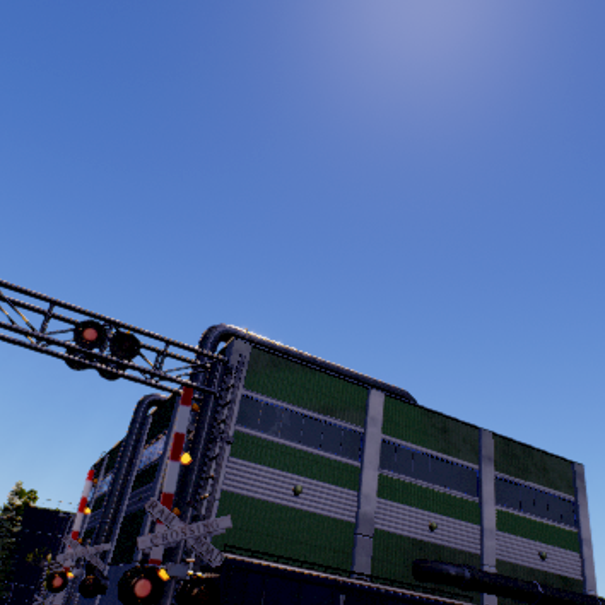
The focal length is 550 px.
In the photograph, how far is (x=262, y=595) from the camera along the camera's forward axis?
57.3 feet

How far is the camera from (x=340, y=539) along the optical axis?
82.6 feet

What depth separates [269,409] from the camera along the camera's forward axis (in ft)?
86.2

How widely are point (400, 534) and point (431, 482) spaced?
3.49 m

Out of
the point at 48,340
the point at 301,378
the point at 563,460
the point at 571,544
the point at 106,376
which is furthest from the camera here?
the point at 563,460

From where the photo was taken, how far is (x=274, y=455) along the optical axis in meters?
25.3

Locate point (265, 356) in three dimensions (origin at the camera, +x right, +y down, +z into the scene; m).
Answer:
(-1.81, 2.97, 27.24)

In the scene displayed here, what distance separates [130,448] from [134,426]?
152 centimetres

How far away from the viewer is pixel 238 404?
25.3 meters

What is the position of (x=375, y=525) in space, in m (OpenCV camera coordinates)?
(3.58, 11.19, 26.31)

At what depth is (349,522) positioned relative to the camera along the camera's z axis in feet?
84.4

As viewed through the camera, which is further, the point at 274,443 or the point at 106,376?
the point at 274,443

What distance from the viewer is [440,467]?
29846mm

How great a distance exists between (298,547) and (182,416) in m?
15.0

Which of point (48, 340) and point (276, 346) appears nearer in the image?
point (48, 340)

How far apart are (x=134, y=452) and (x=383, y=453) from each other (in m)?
17.4

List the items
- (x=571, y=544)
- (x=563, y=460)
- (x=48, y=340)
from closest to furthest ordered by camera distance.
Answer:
(x=48, y=340), (x=571, y=544), (x=563, y=460)

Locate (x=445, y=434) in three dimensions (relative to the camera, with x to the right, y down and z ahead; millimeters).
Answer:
(8156, 7861, 30799)

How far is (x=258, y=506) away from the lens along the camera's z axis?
23.9 m

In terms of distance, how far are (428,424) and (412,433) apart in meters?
1.30

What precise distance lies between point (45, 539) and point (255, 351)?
59.7 m

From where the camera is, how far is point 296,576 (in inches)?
718

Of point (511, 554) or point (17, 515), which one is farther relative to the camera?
point (17, 515)
